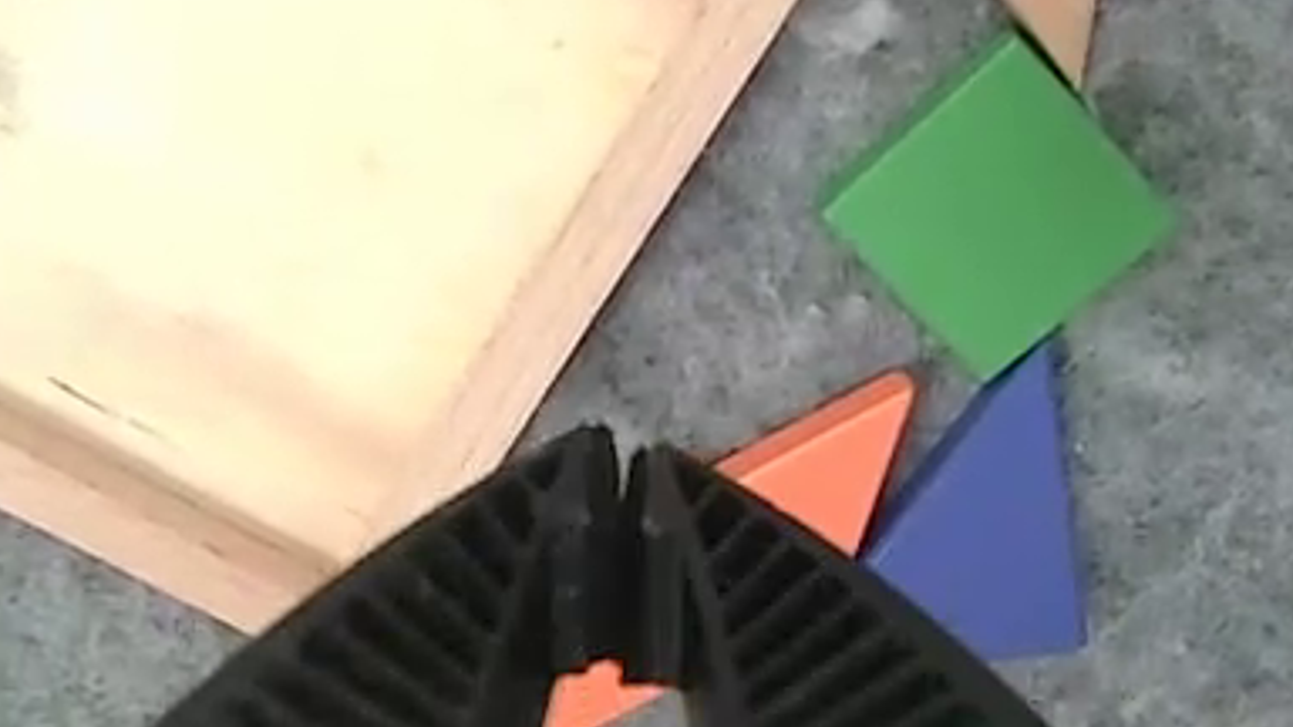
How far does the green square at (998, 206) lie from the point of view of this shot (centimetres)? about 21.5 cm
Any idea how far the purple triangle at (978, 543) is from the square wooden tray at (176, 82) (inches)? about 5.2 in
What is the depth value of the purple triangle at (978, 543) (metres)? about 0.228 m
